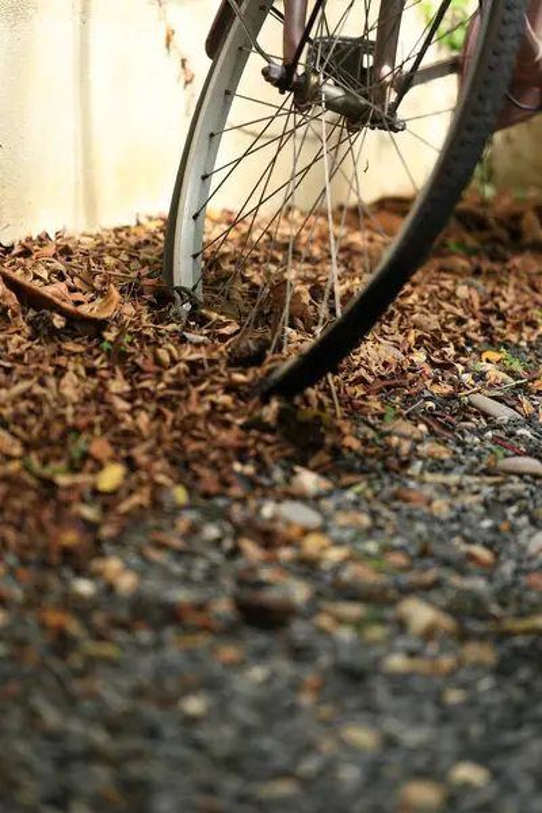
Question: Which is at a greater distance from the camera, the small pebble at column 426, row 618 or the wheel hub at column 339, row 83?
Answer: The wheel hub.

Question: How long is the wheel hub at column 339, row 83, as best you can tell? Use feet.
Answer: 0.4 feet.

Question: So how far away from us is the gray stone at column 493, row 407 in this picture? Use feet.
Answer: 4.2 feet.

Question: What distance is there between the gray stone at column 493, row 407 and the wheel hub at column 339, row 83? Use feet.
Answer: 1.1 feet.

